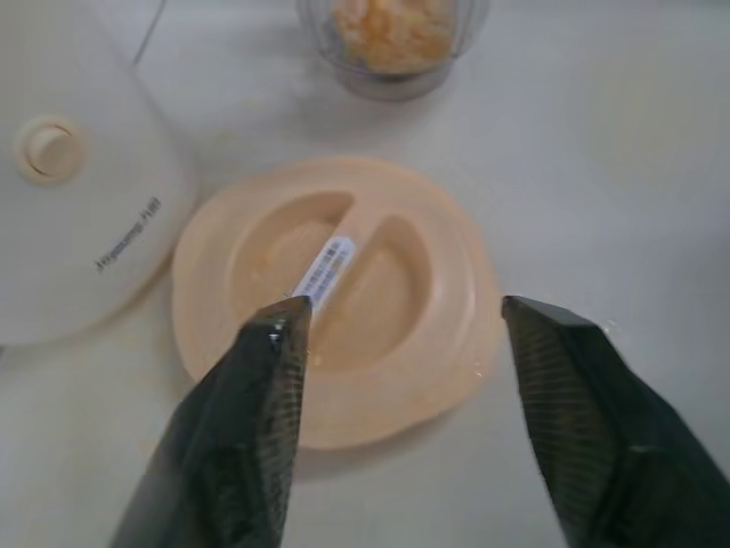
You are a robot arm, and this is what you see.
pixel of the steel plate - Not visible.
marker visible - No.
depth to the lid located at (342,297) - 18 cm.
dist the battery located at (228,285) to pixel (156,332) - No battery in this image.
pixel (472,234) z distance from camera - 19 cm.
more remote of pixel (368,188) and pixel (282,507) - Pixel (368,188).
